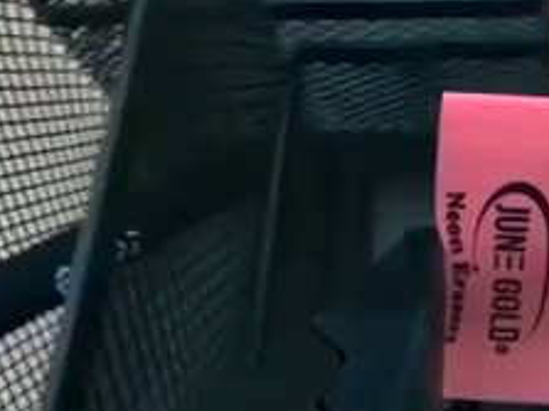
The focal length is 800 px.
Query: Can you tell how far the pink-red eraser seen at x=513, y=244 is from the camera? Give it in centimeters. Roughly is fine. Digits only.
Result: 11
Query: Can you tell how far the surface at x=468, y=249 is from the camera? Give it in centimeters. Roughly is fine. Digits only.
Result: 11
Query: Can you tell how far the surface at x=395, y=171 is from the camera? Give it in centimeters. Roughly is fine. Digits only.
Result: 19
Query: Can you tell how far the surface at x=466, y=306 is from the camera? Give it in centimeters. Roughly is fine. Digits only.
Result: 11
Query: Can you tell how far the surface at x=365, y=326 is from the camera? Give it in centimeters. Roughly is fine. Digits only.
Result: 8
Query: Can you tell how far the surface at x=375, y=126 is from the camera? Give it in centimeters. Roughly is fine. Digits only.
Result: 19
